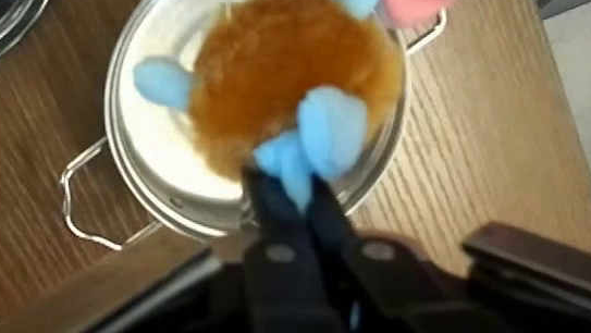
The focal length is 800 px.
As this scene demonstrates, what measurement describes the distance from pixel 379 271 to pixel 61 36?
0.169 m

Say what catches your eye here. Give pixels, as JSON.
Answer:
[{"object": "doll", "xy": [294, 34]}]

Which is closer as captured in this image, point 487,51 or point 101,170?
point 101,170

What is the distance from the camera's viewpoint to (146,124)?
0.259 meters

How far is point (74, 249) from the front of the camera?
0.281 meters

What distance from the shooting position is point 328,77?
15.6 centimetres

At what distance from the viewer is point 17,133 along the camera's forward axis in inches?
10.37

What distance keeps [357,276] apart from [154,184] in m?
0.149

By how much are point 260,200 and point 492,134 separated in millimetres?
185

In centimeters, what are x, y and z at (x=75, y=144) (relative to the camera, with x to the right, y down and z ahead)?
(-7.7, -0.8, 27.1)

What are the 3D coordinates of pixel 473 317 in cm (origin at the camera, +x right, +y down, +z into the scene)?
(2.3, 2.0, 11.3)

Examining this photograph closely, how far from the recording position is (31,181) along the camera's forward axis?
0.269 meters

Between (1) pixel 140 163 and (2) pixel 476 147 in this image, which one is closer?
(1) pixel 140 163

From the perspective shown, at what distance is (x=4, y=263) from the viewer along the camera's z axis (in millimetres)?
274

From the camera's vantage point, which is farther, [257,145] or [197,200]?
[197,200]

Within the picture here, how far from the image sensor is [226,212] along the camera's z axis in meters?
0.277

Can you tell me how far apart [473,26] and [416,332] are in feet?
0.706

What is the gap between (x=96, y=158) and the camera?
275 mm
